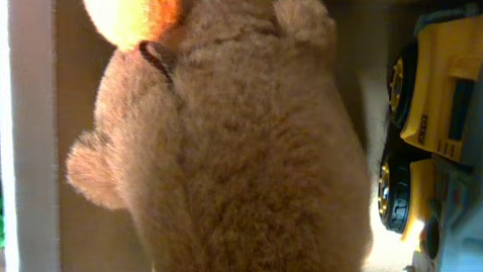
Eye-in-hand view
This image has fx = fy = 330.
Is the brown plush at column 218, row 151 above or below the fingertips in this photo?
The brown plush at column 218, row 151 appears above the fingertips in the photo.
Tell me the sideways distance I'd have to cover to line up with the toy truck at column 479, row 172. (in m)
It comes to 0.052 metres to the right.
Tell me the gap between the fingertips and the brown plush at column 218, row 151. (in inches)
Around 1.5 inches, I'd say.
